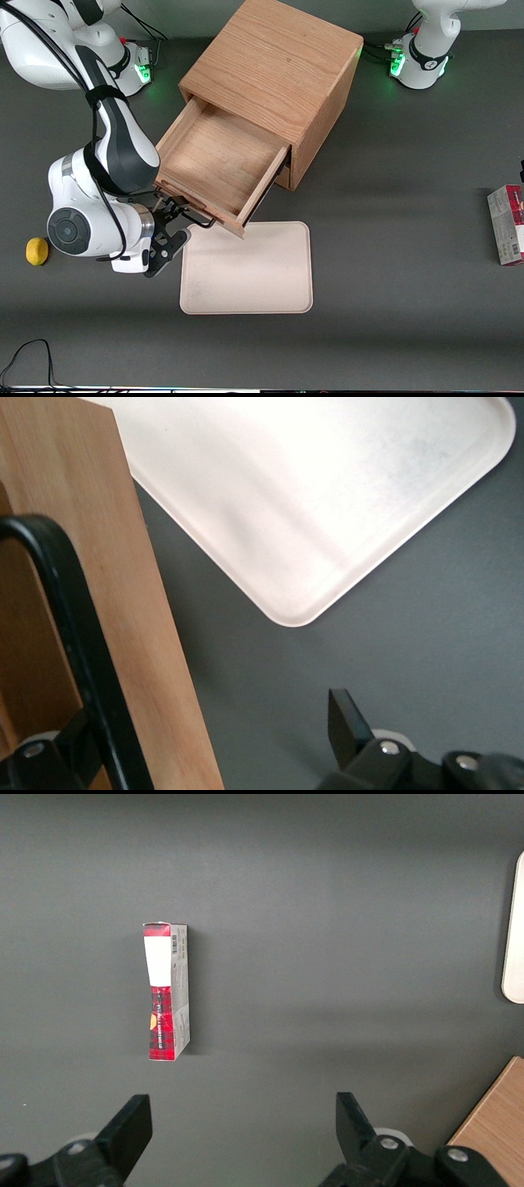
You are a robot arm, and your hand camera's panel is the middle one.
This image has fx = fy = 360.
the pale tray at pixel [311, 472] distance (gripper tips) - 24.0 centimeters.
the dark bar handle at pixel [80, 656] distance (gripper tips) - 6.7 centimeters.
